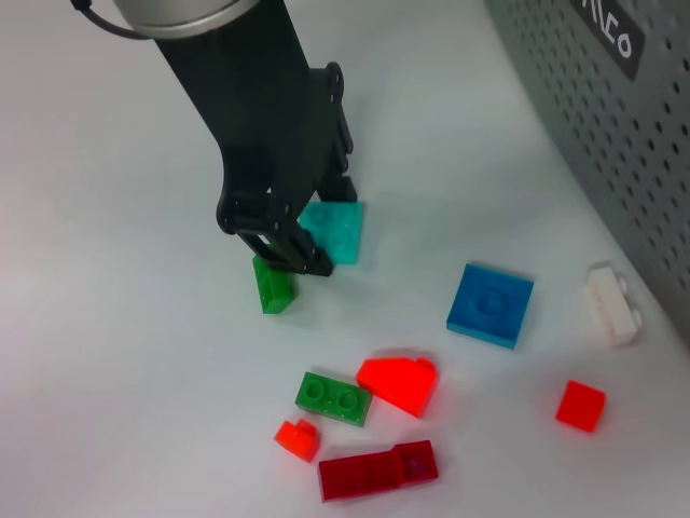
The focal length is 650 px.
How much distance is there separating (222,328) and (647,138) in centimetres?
20.9

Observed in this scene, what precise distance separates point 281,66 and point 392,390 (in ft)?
0.472

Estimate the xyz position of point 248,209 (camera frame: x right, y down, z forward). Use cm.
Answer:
(-3.9, -2.0, 24.8)

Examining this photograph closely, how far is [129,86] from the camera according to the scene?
0.410 meters

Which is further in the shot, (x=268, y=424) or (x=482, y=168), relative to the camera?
(x=482, y=168)

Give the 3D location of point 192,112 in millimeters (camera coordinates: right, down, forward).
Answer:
(-95, -89, 393)

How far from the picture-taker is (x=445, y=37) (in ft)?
1.265

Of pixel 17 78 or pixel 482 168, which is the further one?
pixel 17 78

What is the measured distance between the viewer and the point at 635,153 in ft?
0.839

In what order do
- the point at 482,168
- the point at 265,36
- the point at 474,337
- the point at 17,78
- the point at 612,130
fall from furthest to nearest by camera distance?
the point at 17,78
the point at 482,168
the point at 474,337
the point at 612,130
the point at 265,36

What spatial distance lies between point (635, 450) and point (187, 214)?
0.818 ft

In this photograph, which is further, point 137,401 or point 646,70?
point 137,401

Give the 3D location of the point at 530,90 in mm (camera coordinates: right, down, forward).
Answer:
(92, -88, 338)

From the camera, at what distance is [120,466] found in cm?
30.5

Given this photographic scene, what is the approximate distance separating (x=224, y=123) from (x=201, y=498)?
0.546 feet

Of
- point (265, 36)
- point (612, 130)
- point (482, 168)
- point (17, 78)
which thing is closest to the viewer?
point (265, 36)

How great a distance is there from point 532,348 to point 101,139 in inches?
10.83

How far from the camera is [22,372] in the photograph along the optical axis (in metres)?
0.335

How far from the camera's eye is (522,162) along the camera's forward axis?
0.341m

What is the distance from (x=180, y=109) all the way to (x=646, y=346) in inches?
11.25

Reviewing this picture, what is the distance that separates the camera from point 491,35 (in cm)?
38.0

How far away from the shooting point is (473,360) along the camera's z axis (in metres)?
0.300

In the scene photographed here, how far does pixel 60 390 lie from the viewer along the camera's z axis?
1.074ft
